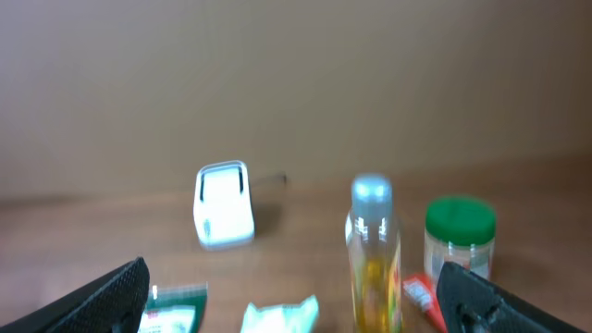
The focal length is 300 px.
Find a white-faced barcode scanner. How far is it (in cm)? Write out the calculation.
Location: (223, 212)
Endpoints: (193, 208), (249, 202)
Span in the image = sqrt((249 - 193)^2 + (208 - 202)^2) = 56 px
Physical span ≈ 8.7 cm
Depth = focal length * physical span / span in the image = 300 * 8.7 / 56 = 46.6 cm
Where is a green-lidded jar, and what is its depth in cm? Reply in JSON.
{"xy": [461, 218], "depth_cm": 29.8}
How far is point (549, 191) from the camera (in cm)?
47.0
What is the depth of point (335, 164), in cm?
63.1
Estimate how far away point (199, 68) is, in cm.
57.5
